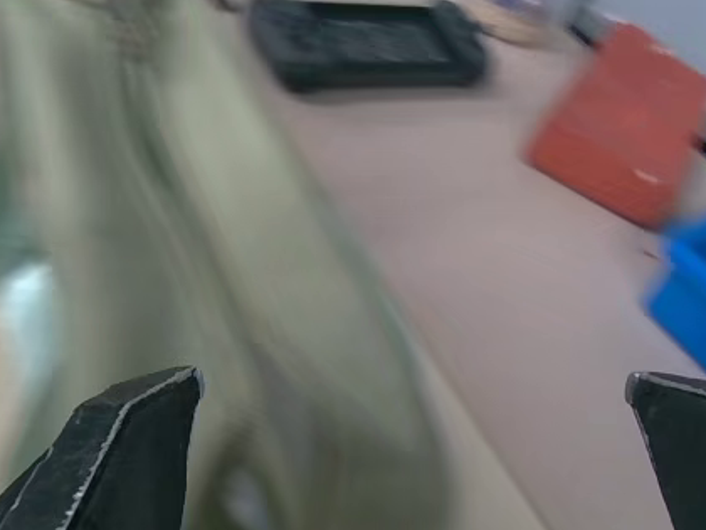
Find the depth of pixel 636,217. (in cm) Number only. 52.0
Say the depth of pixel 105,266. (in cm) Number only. 16.4
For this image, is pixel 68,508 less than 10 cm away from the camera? yes
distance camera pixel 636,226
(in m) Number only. 0.525
